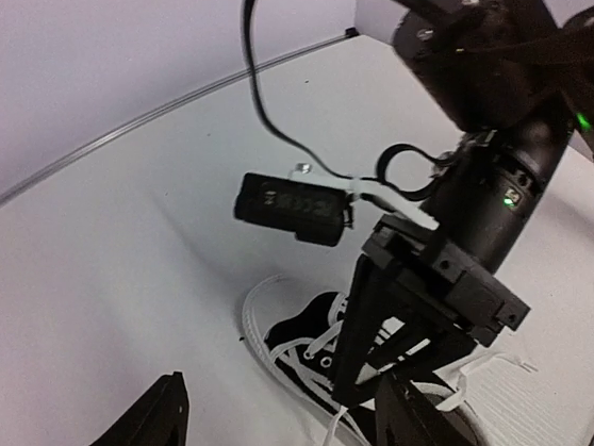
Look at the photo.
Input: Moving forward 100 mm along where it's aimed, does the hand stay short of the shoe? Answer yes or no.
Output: yes
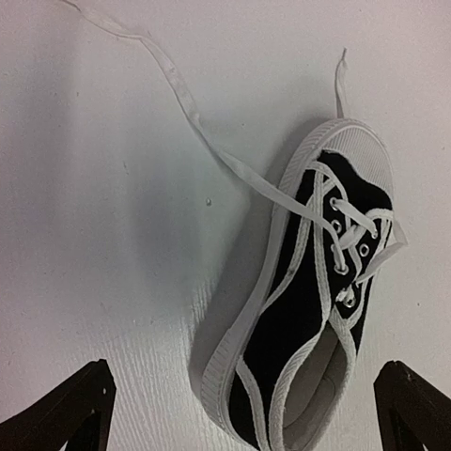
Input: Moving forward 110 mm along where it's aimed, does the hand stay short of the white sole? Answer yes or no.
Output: no
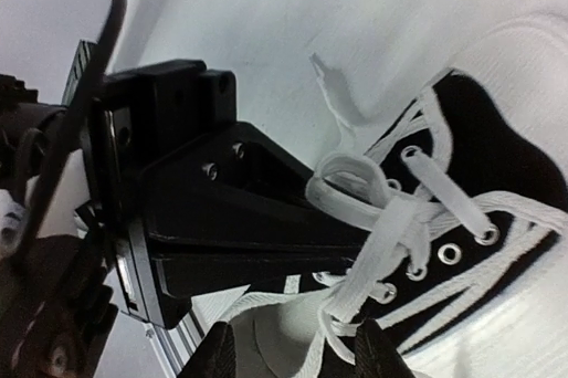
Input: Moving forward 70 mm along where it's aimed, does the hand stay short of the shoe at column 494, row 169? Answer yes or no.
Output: no
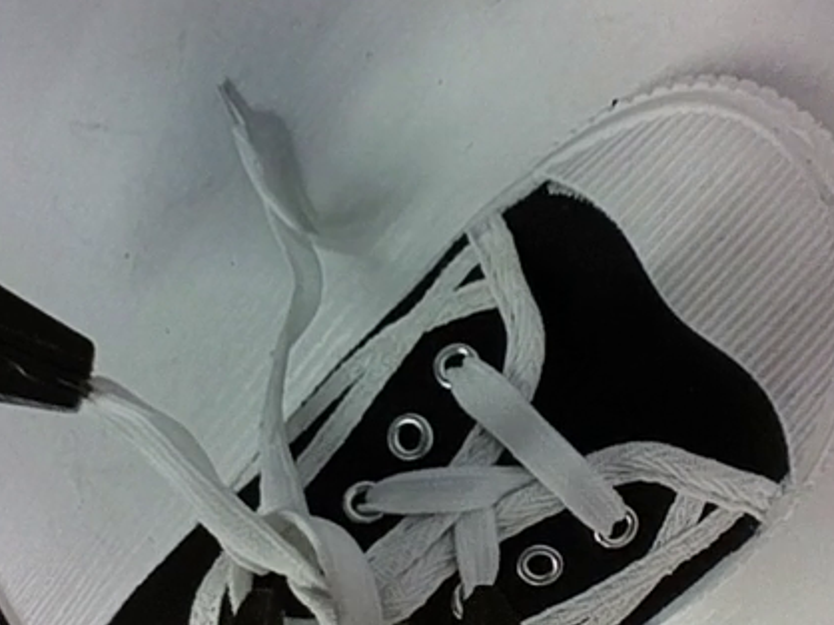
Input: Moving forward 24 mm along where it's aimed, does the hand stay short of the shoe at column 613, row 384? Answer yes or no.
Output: yes
